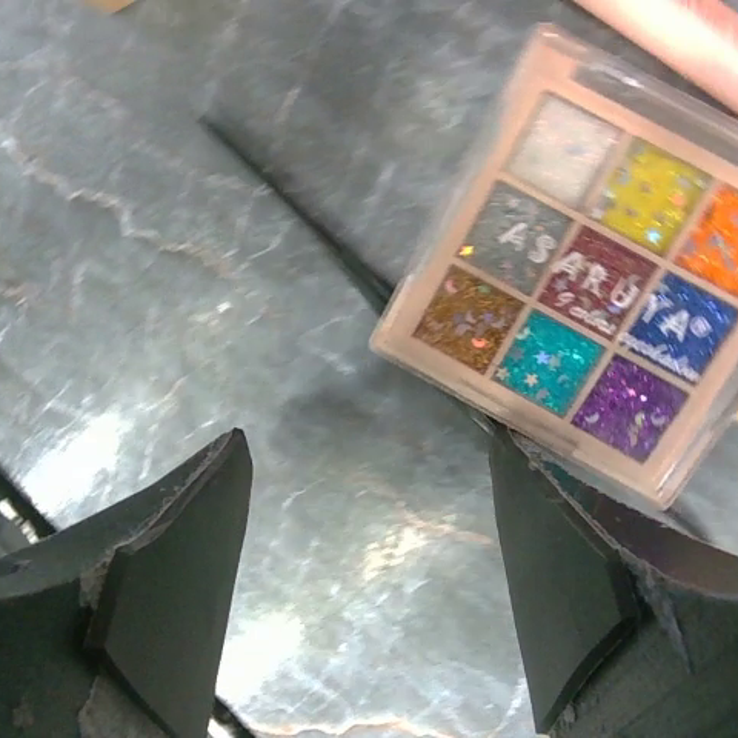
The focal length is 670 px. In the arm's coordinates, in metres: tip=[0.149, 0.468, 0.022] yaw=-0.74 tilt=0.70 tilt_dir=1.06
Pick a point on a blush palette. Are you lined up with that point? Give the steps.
Blush palette: pixel (635, 252)
Where the gripper would land, going straight down: (378, 431)
Error right in the picture ≈ 0.054 m
Error up in the picture ≈ 0.044 m
Picture right, in the arm's axes = (cos(yaw), sin(yaw)) = (cos(-0.74), sin(-0.74)) = (0.738, -0.674)
Picture up, in the arm's axes = (-sin(yaw), cos(yaw)) = (0.674, 0.738)
Move = error right × picture right + error up × picture up = 0.054 × (0.738, -0.674) + 0.044 × (0.674, 0.738) = (0.070, -0.004) m
New position = tip + move = (0.149, 0.468) + (0.070, -0.004) = (0.219, 0.464) m
Distance to move = √(0.070² + (-0.004)²) = 0.070 m
Lined up (within 0.02 m)? 0.070 ≥ 0.02, so no
